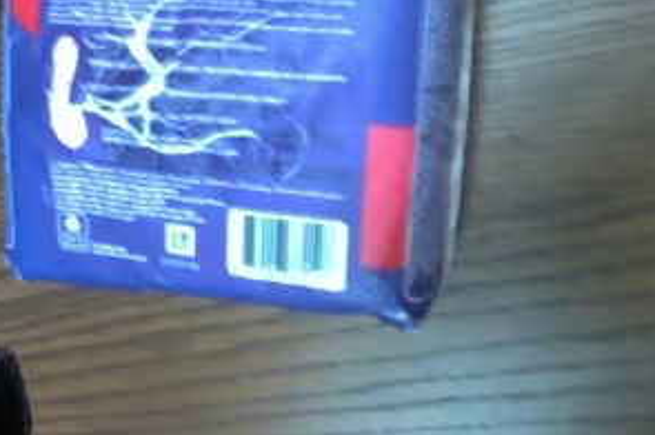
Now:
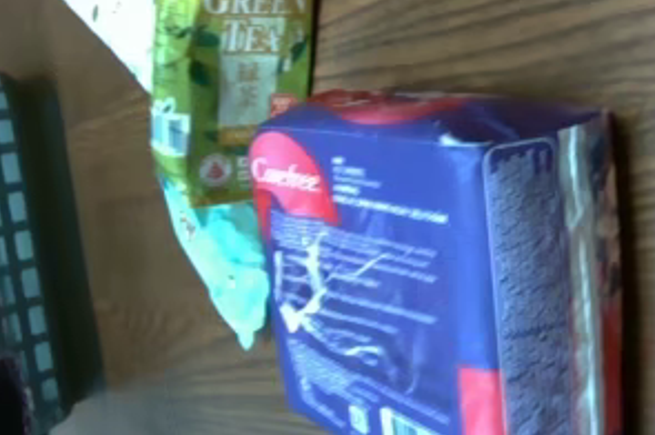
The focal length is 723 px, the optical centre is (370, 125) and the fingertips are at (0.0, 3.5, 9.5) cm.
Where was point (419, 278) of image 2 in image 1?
[330, 33]
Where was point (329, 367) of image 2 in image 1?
[141, 181]
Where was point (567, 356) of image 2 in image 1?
[453, 123]
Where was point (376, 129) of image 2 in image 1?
out of view
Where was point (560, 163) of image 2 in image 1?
out of view
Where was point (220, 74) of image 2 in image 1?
out of view
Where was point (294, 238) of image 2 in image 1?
[109, 13]
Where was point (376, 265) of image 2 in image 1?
[265, 25]
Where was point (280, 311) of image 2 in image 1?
[60, 121]
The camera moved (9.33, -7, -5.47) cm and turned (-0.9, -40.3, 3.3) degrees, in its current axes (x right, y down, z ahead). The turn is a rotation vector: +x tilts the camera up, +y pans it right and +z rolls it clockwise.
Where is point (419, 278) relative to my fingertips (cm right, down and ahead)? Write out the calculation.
Match in image 1: (330, 33)
Lens distortion: small
Without the rotation = (330, 33) rotated by (0.9, 40.3, -3.3) degrees = (910, -18)
Shift in x = 910 − 419 = 491 px
Pixels from centre = 910 − 370 = 540 px
Depth = (focal length × move right − pixels from centre × move ahead) ÷ shift = (723 × 9.33 − 540 × (-5.47)) ÷ 491 = (6745.59 − (-2953.8)) ÷ 491 = 9699.39 ÷ 491 = 19.8 cm
Right of the camera = (x − centre x) × depth ÷ focal length = (419 − 370) × 19.8 ÷ 723 = 1.3 cm
Down from the camera = (y − centre y) × depth ÷ focal length = (278 − 125) × 19.8 ÷ 723 = 4.2 cm
Offset = (right, down, depth) − fingertips = (1.3, 4.2, 19.8) − (0.0, 3.5, 9.5) = (1.3, 0.7, 10.3) cm
If I closed now, would that point be between the fingertips? no
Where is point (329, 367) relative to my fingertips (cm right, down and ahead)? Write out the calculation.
Match in image 1: (141, 181)
Lens distortion: small
Without the rotation = (141, 181) rotated by (0.9, 40.3, -3.3) degrees = (676, 169)
Shift in x = 676 − 329 = 347 px
Pixels from centre = 676 − 370 = 306 px
Depth = (focal length × move right − pixels from centre × move ahead) ÷ shift = (723 × 9.33 − 306 × (-5.47)) ÷ 347 = (6745.59 − (-1673.82)) ÷ 347 = 8419.41 ÷ 347 = 24.3 cm
Right of the camera = (x − centre x) × depth ÷ focal length = (329 − 370) × 24.3 ÷ 723 = -1.4 cm
Down from the camera = (y − centre y) × depth ÷ focal length = (367 − 125) × 24.3 ÷ 723 = 8.1 cm
Offset = (right, down, depth) − fingertips = (-1.4, 8.1, 24.3) − (0.0, 3.5, 9.5) = (-1.4, 4.6, 14.8) cm
If I closed now, would that point be between the fingertips? no
